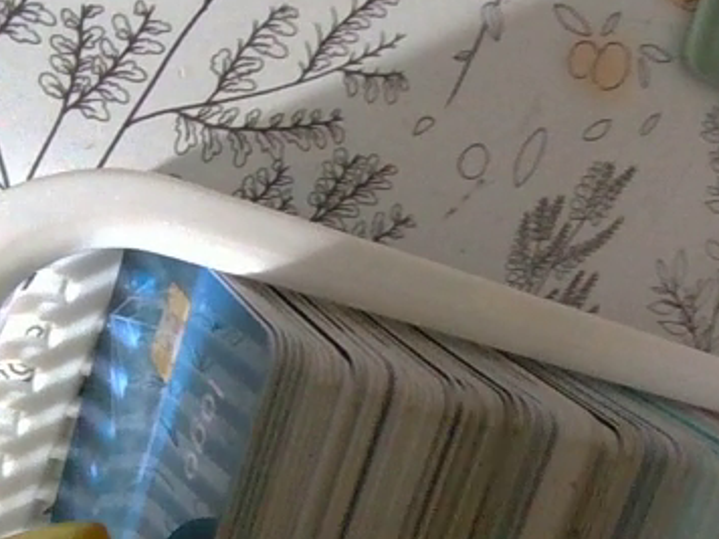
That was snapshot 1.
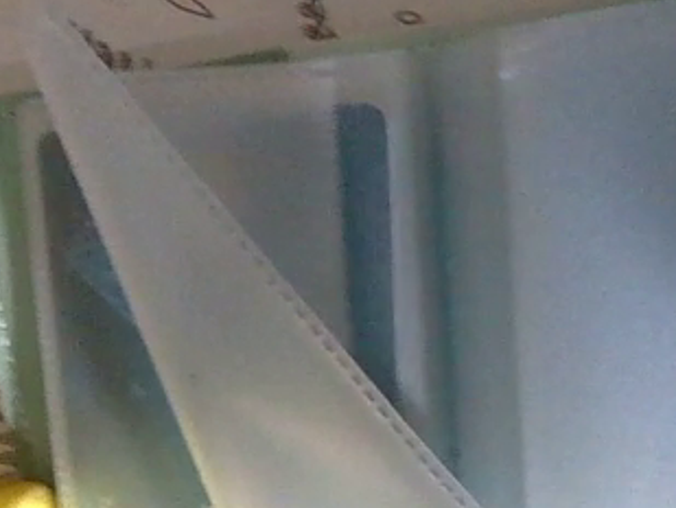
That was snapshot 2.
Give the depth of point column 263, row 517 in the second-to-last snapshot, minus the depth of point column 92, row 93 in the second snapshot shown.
-41 mm
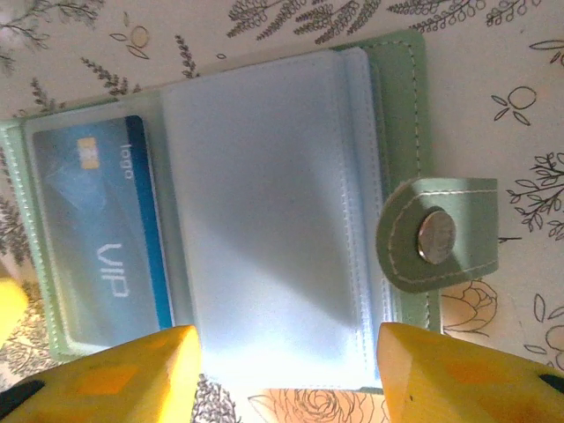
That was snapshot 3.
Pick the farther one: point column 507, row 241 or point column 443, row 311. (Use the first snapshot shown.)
Point column 507, row 241
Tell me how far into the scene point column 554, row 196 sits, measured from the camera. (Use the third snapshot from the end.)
146 mm
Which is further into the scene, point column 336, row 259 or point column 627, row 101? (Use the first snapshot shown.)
Point column 627, row 101
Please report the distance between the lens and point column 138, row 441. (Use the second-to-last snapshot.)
127 mm
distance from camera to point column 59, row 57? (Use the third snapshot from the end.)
115 mm
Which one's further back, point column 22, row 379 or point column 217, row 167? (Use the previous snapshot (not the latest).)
Point column 22, row 379
